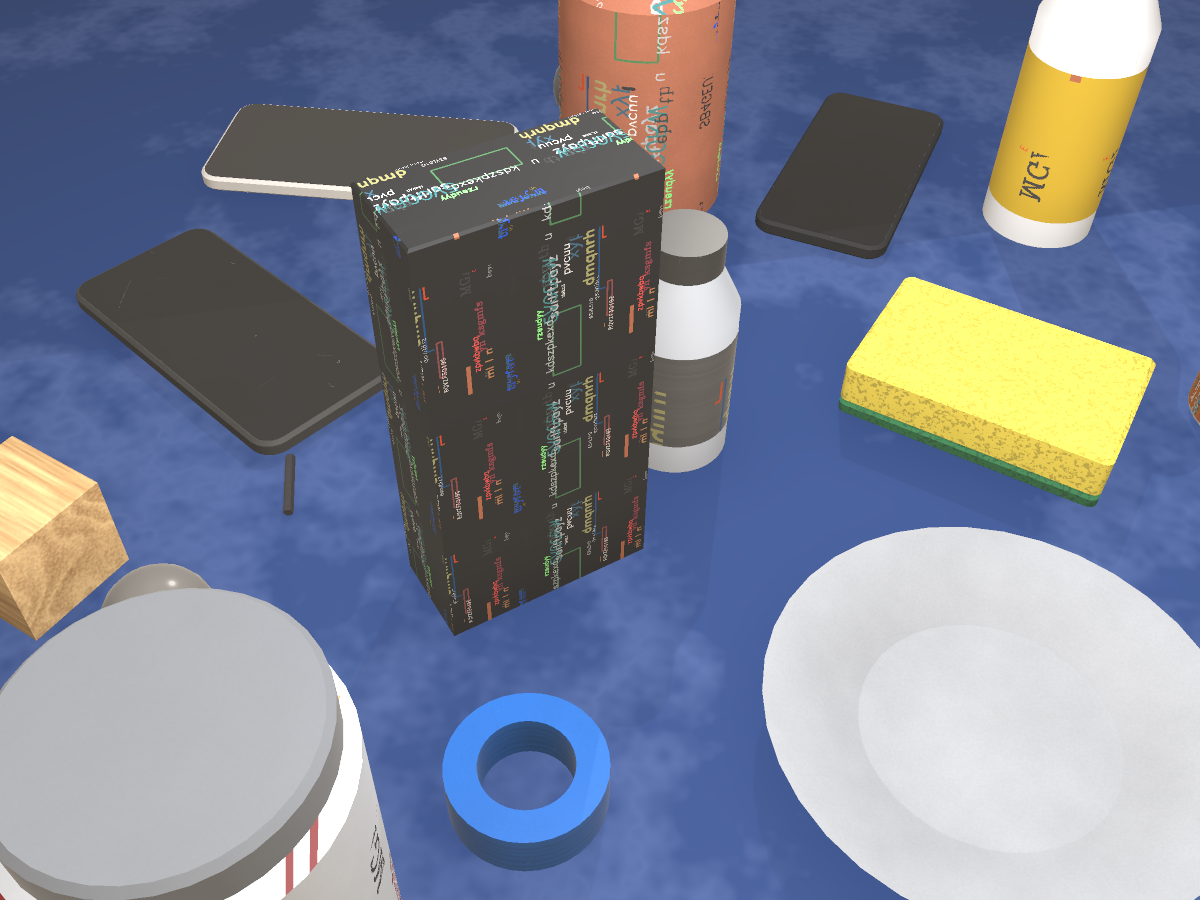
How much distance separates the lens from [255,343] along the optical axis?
0.552 m

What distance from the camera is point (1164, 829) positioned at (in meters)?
0.389

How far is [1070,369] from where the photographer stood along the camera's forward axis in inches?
20.36

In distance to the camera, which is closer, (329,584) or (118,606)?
(118,606)

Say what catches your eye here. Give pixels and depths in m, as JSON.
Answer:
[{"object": "box", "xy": [517, 356], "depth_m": 0.375}, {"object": "phone", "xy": [235, 339], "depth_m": 0.554}]

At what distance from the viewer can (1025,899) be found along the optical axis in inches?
14.58

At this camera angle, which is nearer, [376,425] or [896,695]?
[896,695]

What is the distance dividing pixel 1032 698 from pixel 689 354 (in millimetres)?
174

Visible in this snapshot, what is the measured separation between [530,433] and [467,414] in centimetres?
2.9

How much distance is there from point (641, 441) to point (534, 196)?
11.8cm

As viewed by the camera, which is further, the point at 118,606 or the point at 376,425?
the point at 376,425

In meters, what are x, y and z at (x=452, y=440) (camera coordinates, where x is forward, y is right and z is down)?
(0.383, -0.046, -0.003)

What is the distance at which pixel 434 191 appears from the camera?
0.346 meters

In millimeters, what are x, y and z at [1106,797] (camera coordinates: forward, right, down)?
(405, 167, 114)

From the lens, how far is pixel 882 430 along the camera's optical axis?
53.0 centimetres

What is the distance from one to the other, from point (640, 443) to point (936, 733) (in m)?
0.142

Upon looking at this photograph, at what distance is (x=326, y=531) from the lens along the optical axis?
0.486 metres

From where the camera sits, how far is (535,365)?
382 mm
